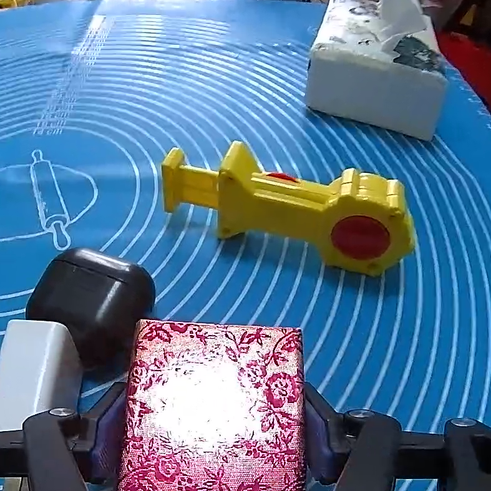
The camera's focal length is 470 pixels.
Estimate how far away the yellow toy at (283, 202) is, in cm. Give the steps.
Actual size ≈ 11.5 cm
Edges: (161, 171), (416, 236)
Apparent size = √((416 − 161)² + (236 − 171)²) = 263 px
Depth = focal length × actual size ÷ apparent size = 470 × 11.5 ÷ 263 = 20.6 cm
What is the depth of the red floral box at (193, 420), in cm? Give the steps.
Actual size ≈ 4.4 cm
Edges: (126, 416), (303, 427)
Apparent size = √((303 − 126)² + (427 − 416)²) = 177 px
Depth = focal length × actual size ÷ apparent size = 470 × 4.4 ÷ 177 = 11.7 cm
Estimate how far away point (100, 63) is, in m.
0.329
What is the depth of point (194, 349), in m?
0.121
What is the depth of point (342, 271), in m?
0.208
